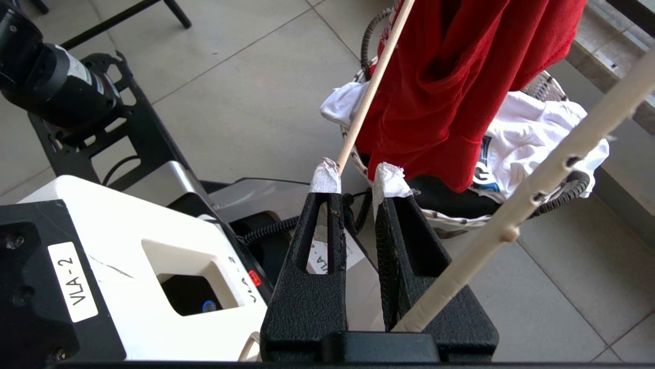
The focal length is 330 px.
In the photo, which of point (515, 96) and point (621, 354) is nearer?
point (515, 96)

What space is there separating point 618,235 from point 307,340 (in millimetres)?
1004

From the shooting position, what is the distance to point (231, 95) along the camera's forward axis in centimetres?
103.5

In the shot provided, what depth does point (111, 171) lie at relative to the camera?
1.521ft

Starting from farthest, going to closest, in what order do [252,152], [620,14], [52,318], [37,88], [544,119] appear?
1. [252,152]
2. [620,14]
3. [544,119]
4. [37,88]
5. [52,318]

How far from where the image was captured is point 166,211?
0.983ft

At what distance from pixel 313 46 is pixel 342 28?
112mm

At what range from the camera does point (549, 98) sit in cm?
56.6

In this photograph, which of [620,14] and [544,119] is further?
[620,14]

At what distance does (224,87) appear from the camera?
104.6 cm

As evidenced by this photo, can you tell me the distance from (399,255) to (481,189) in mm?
483

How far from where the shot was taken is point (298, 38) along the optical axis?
1070 mm

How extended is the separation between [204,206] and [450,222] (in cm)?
35.6

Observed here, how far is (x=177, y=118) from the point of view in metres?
1.033

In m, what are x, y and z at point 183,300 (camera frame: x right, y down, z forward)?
(-0.176, 0.139, 0.394)

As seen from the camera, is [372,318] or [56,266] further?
[372,318]

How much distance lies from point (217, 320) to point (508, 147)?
0.493 meters

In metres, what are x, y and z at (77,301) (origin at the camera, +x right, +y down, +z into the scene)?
(-0.119, 0.055, 0.154)

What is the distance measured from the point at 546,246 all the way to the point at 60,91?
97.6 cm

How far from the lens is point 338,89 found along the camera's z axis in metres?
0.593

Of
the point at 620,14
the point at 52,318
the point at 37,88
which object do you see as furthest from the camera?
the point at 620,14

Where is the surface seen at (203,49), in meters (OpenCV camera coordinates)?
(-0.422, -0.448, 1.100)

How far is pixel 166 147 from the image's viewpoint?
0.441 metres
